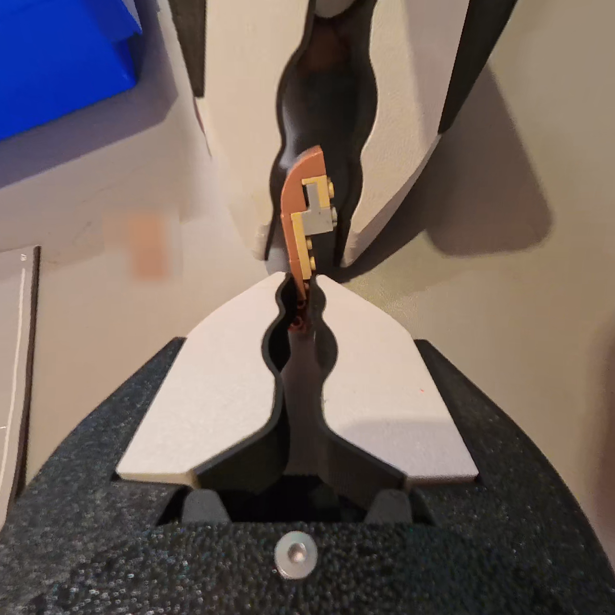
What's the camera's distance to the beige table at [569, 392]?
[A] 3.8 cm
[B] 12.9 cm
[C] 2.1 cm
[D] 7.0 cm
[B] 12.9 cm
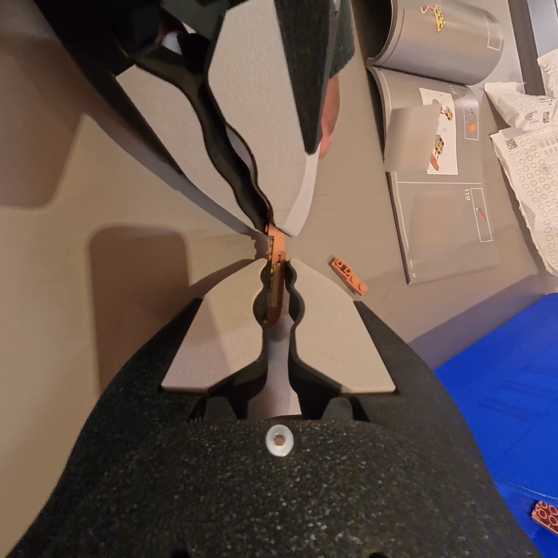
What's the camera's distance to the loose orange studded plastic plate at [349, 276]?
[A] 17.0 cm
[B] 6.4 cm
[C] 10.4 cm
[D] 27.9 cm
[A] 17.0 cm
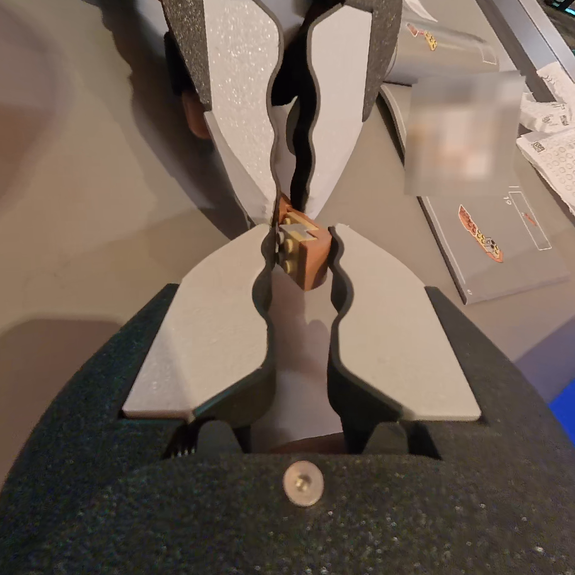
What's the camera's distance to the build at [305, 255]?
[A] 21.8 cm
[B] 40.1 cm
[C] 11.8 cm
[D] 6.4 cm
[C] 11.8 cm
